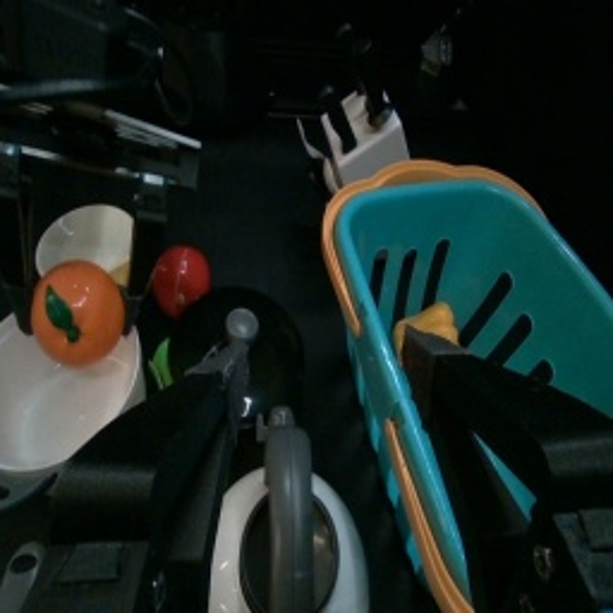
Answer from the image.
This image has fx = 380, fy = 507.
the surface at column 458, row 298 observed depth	36.7 cm.
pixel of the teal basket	column 468, row 312
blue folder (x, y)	Not in view.
